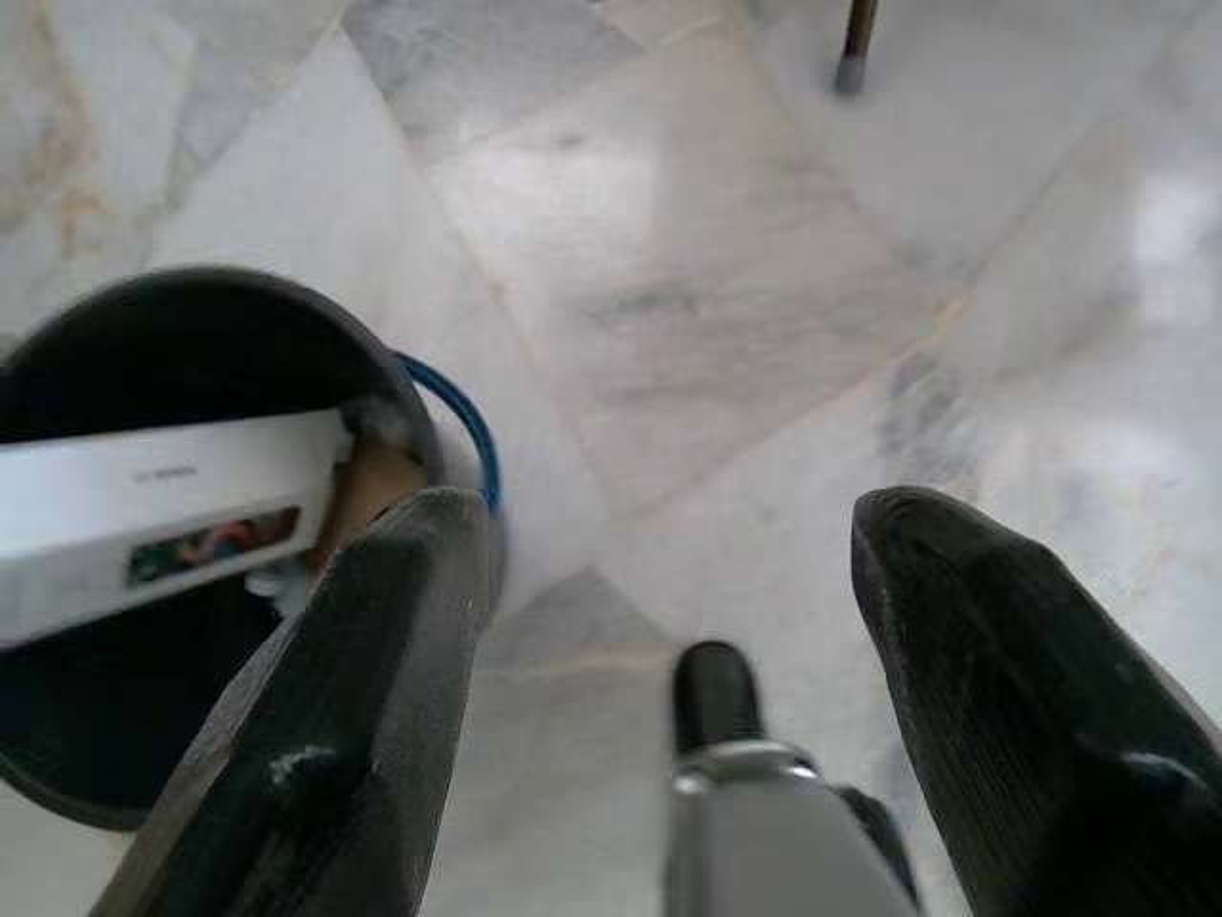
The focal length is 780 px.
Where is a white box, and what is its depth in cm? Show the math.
Location: (165, 509)
Edge pixels: (163, 429), (181, 590)
Size in pixels = √((181 − 163)² + (590 − 429)²) = 162 px
Actual size ≈ 11.1 cm
Depth = focal length × actual size ÷ size in pixels = 780 × 11.1 ÷ 162 = 53.4 cm
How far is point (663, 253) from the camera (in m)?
0.693
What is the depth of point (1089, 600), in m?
0.066
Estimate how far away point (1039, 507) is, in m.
0.624
